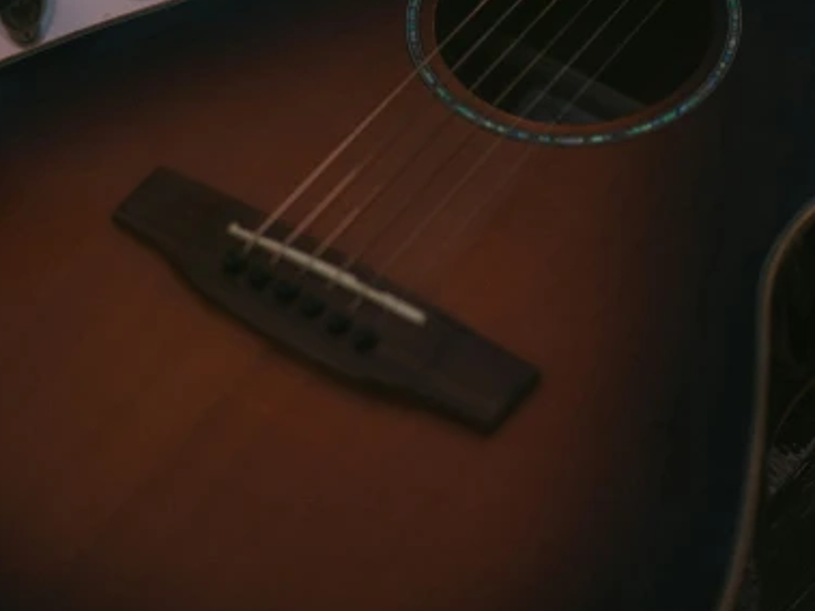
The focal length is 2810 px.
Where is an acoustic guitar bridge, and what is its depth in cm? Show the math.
Pixel: (325, 304)
Edges: (127, 196), (519, 403)
Size in pixels = sqrt((519 - 127)^2 + (403 - 196)^2) = 443 px
Physical size ≈ 15.2 cm
Distance from the camera = focal length * physical size / size in pixels = 2810 * 15.2 / 443 = 96.4 cm
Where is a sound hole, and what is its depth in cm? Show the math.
Pixel: (570, 31)
Edges: (420, 26), (734, 39)
Size in pixels = sqrt((734 - 420)^2 + (39 - 26)^2) = 314 px
Physical size ≈ 12.2 cm
Distance from the camera = focal length * physical size / size in pixels = 2810 * 12.2 / 314 = 109.2 cm
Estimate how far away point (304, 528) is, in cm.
92.0
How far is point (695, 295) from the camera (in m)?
0.966
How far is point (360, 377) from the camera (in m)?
0.949
